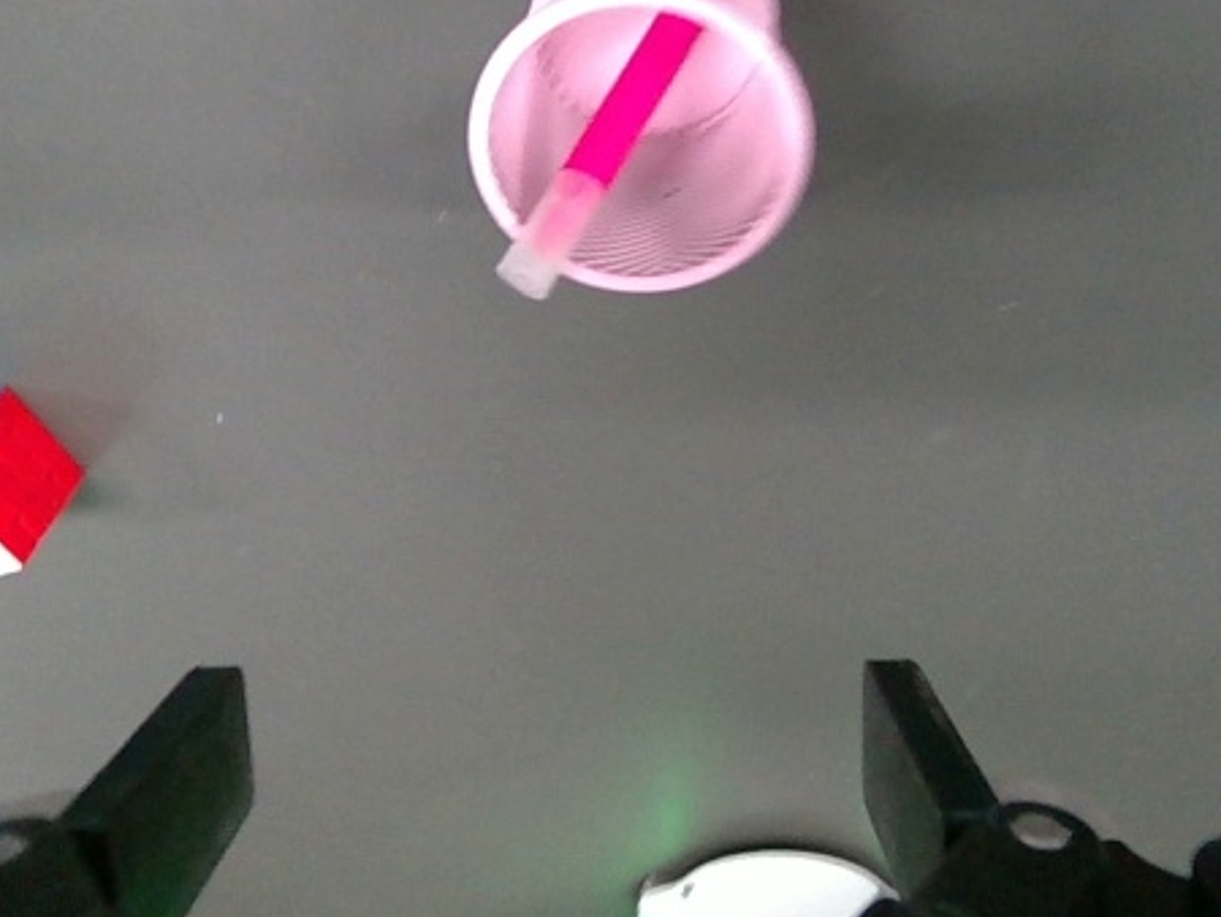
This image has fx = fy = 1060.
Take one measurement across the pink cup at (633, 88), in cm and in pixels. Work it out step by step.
Real span ≈ 8.6 cm
Opposite edges: (522, 24), (804, 186)
Apparent span = √((804 − 522)² + (186 − 24)²) = 325 px
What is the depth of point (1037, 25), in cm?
35.0
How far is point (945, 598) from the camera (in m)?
0.52
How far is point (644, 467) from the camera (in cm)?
48.1
